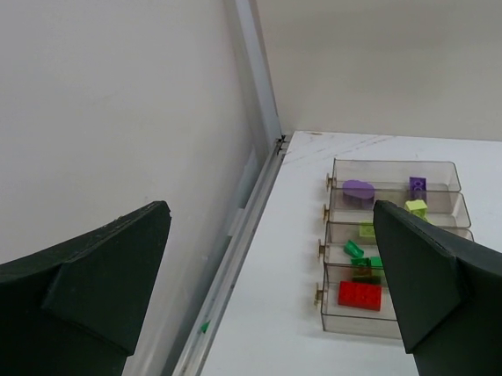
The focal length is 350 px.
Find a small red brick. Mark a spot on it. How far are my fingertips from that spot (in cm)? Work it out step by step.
Where the fingertips would meet: pixel (268, 207), depth ≈ 14.9 cm
Small red brick: pixel (354, 294), depth ≈ 52.5 cm
Ahead = object depth - fingertip depth = 52.5 - 14.9 = 37.6 cm
Right of the fingertips ≈ 11.7 cm
Down from the fingertips ≈ 17.5 cm
Straight-line distance = sqrt(ahead^2 + right^2 + down^2) = sqrt(37.6^2 + 11.7^2 + 17.5^2) = 43.1 cm
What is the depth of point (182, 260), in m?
0.594
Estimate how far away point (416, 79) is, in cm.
69.6
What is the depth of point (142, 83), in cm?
45.6
